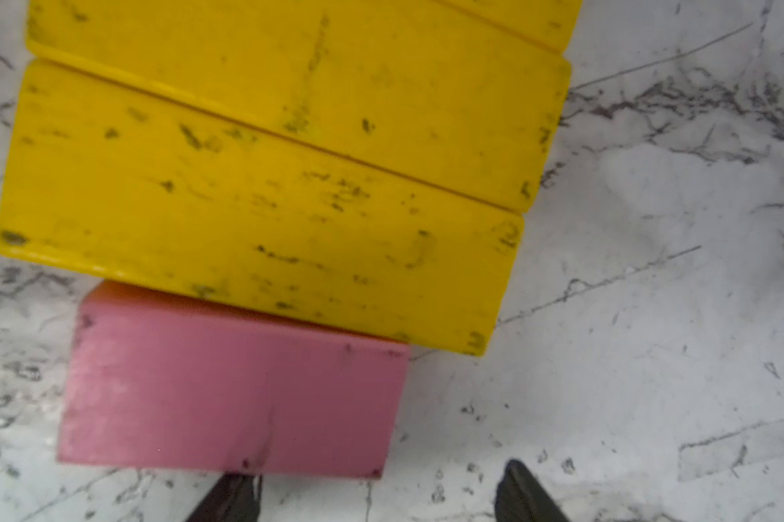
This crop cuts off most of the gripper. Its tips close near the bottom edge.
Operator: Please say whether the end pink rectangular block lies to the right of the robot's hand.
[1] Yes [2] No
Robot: 2
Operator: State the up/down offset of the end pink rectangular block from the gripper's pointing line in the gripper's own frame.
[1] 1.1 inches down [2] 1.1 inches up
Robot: 2
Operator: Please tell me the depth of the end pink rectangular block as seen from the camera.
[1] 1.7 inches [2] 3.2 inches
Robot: 2
